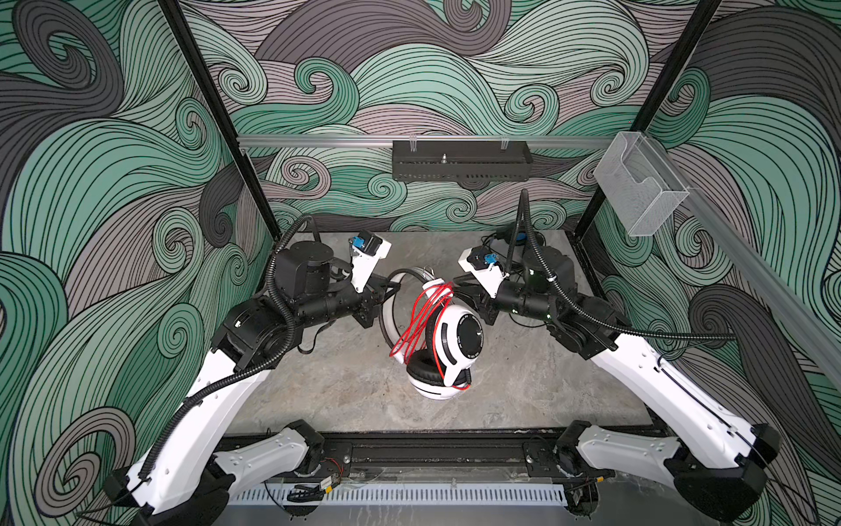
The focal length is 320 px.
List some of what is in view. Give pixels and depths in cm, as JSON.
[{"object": "black perforated metal tray", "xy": [493, 161], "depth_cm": 99.1}, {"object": "black base rail", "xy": [349, 455], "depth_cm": 75.0}]
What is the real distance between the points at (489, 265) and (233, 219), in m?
0.85
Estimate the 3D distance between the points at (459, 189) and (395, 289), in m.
0.69
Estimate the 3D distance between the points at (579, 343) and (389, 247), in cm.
31.3
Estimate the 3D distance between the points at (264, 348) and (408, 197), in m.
0.88
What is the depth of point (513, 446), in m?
0.78
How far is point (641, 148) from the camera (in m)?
0.92
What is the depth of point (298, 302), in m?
0.41
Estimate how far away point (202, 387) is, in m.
0.37
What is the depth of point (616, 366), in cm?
44.4
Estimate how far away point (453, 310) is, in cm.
48.5
